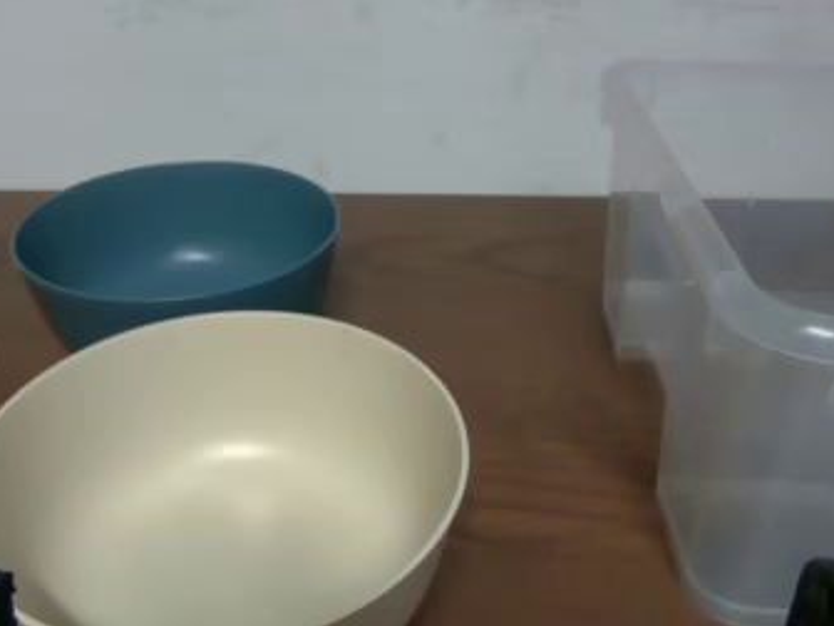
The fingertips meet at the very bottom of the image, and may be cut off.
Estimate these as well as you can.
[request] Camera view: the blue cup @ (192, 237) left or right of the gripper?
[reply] Left
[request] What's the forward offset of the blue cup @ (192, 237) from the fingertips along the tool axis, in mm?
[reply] 396 millimetres
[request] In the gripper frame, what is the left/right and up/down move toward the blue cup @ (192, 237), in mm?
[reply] Left by 120 millimetres, down by 99 millimetres
